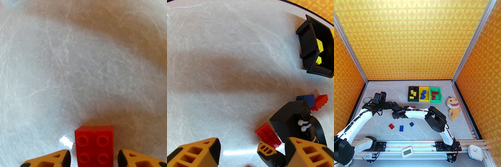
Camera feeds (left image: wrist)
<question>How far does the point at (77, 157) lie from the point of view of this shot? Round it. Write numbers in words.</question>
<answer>Nine centimetres.</answer>
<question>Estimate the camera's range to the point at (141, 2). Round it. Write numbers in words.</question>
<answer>Twelve centimetres.</answer>
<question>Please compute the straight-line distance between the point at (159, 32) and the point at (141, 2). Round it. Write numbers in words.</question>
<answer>Five centimetres.</answer>
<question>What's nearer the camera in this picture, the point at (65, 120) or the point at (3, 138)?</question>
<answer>The point at (65, 120).</answer>
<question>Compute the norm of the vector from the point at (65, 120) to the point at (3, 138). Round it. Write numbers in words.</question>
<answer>Twelve centimetres.</answer>
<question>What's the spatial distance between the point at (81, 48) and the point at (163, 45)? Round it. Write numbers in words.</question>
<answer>Nine centimetres.</answer>
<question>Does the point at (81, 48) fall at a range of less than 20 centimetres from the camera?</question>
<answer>Yep.</answer>
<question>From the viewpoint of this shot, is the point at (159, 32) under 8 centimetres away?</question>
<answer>Nope.</answer>
